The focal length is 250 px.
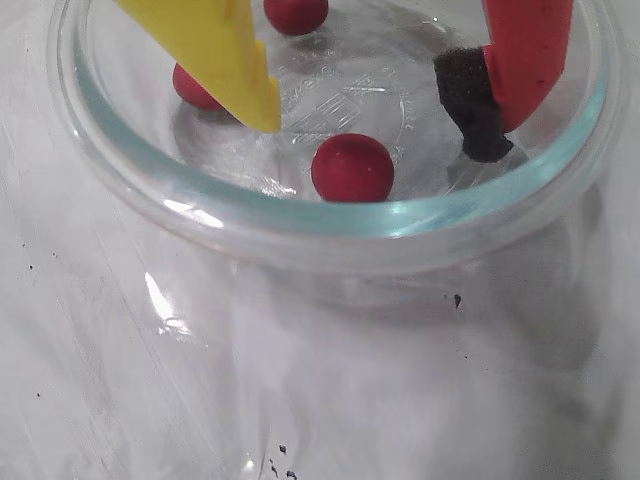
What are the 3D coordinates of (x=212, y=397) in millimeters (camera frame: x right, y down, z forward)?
(-43, 68, 106)

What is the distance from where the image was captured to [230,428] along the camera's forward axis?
10.2cm

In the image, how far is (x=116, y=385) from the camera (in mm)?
110

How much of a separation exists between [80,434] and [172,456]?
4.5 cm

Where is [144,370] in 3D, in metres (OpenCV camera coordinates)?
(-0.075, 0.058, 0.110)

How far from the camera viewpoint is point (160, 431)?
4.08 inches

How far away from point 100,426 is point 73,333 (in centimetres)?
4.4

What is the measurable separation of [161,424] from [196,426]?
1.6 centimetres

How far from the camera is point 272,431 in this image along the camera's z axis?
102 mm

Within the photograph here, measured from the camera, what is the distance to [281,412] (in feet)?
0.34

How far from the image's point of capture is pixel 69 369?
0.11 metres

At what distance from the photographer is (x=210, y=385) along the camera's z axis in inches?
4.22

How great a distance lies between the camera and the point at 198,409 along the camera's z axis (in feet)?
0.34

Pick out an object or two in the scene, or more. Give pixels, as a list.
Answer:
- others (195, 89)

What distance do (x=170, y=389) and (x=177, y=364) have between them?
1.0 cm
